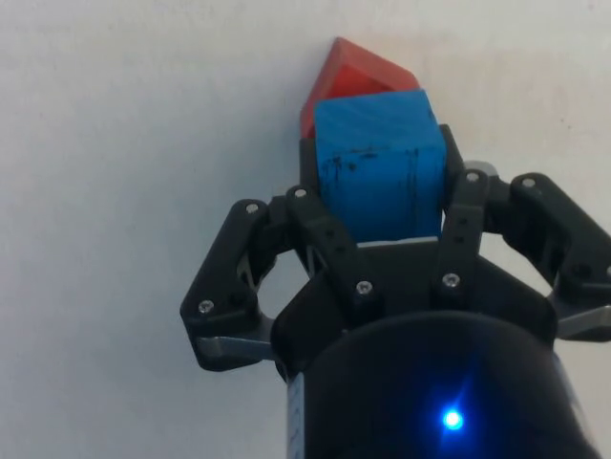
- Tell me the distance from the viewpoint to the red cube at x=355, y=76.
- 11.1 inches
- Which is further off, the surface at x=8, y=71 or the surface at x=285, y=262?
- the surface at x=285, y=262
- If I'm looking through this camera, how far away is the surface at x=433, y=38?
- 12.6 inches
